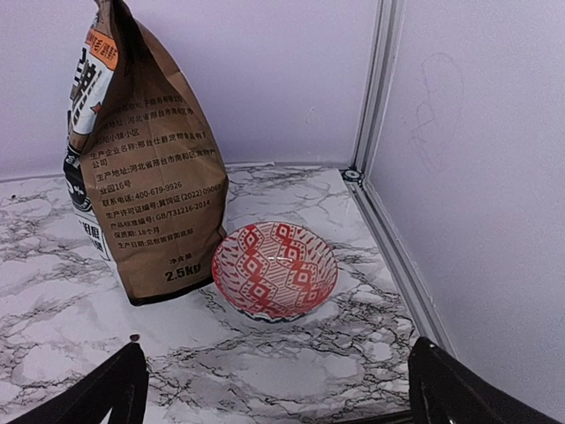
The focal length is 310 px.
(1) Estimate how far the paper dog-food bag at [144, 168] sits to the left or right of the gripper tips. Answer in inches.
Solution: 4.2 in left.
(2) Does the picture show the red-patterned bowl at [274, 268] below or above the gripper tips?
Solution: Above.
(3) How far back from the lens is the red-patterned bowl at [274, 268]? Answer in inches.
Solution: ~13.1 in.
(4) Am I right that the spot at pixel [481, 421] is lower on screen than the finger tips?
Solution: Yep.
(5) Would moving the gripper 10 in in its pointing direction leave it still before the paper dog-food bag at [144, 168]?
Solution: Nope.
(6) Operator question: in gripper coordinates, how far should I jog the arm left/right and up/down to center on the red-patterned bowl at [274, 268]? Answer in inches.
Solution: 0.1 in left, then 4.6 in down.
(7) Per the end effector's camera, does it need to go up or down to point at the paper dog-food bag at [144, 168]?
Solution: Up.
